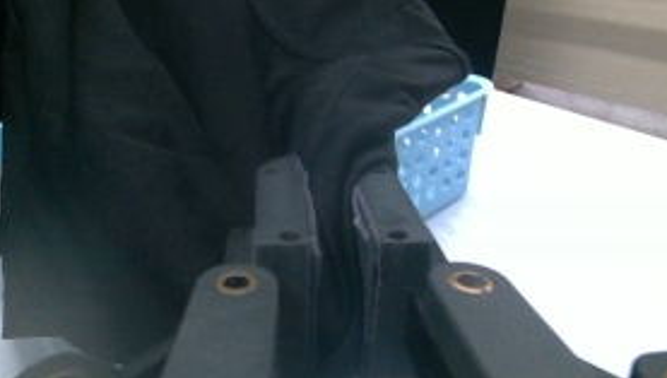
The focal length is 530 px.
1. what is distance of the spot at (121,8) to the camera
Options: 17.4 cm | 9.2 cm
17.4 cm
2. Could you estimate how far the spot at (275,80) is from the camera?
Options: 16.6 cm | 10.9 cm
16.6 cm
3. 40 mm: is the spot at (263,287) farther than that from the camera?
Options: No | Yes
Yes
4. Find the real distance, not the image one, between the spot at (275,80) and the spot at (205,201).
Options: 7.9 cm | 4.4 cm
4.4 cm
